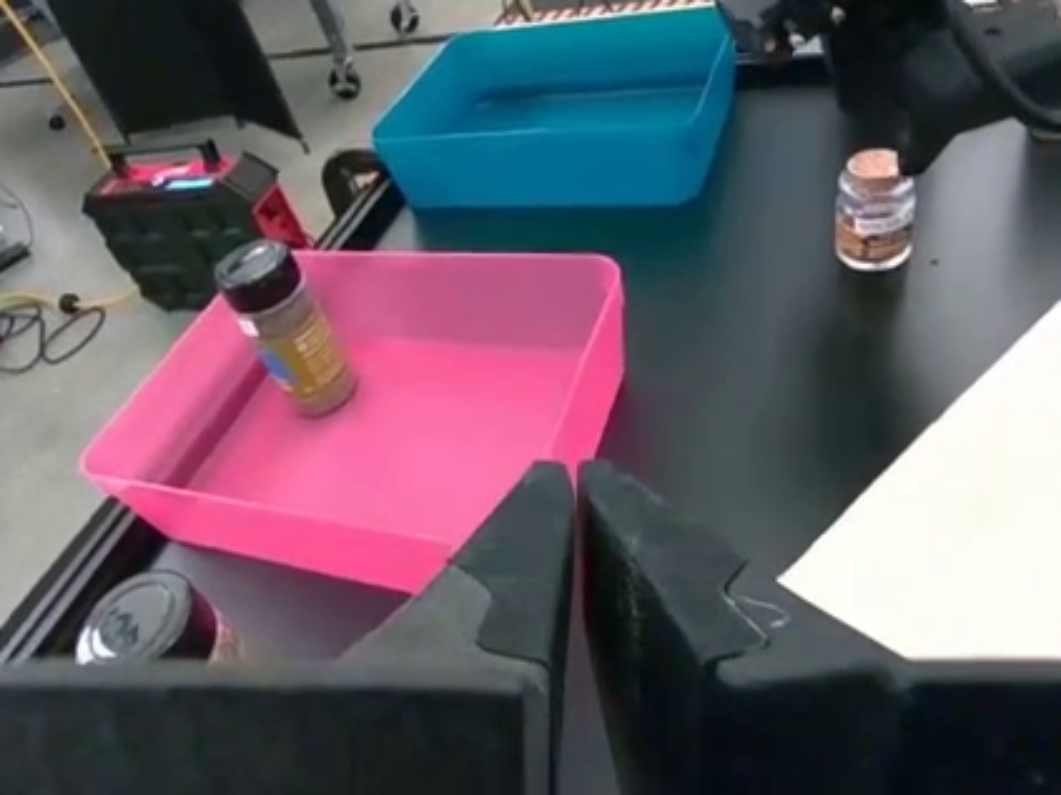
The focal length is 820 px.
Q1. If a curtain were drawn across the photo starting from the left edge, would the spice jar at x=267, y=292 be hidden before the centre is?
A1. yes

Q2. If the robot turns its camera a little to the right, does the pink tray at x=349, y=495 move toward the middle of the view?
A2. no

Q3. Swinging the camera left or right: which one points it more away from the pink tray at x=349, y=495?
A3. right

